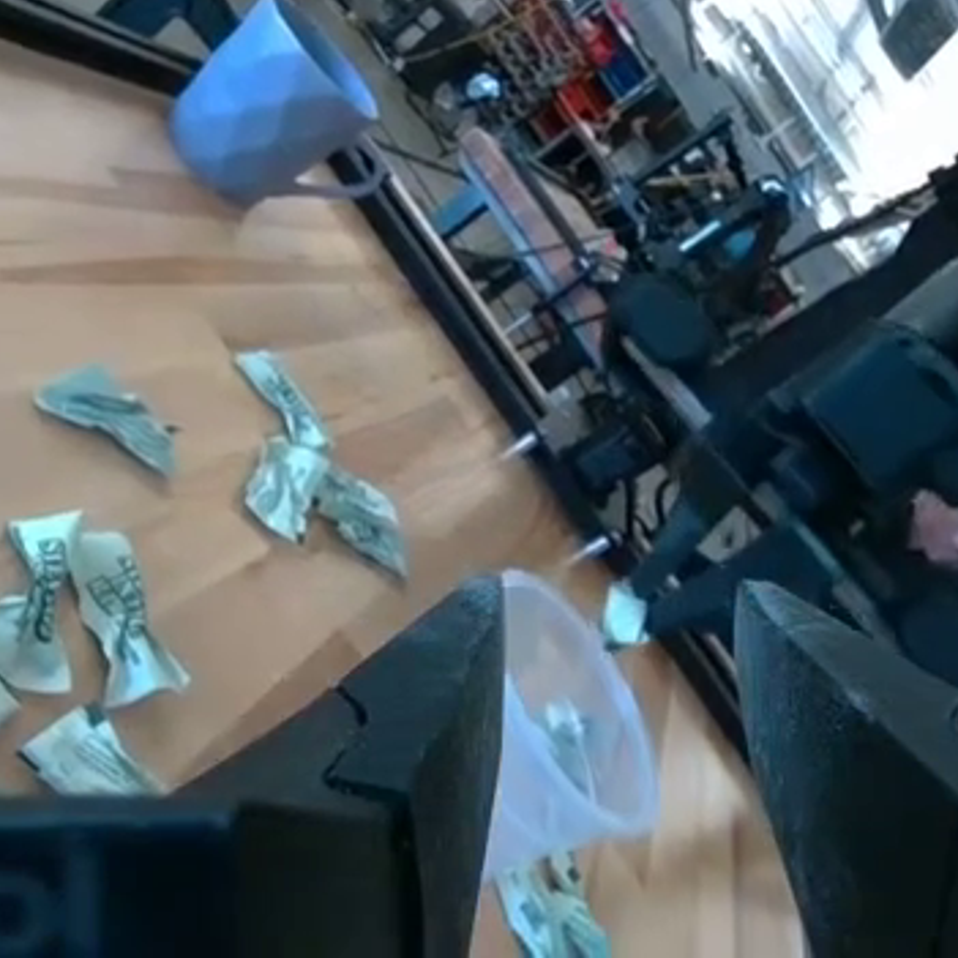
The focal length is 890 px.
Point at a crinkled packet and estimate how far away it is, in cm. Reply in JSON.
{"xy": [148, 672], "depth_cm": 27.8}
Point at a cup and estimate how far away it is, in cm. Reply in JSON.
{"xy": [277, 107], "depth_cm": 49.5}
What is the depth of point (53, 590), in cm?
26.0
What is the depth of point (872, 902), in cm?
7.2
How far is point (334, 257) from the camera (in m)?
0.629
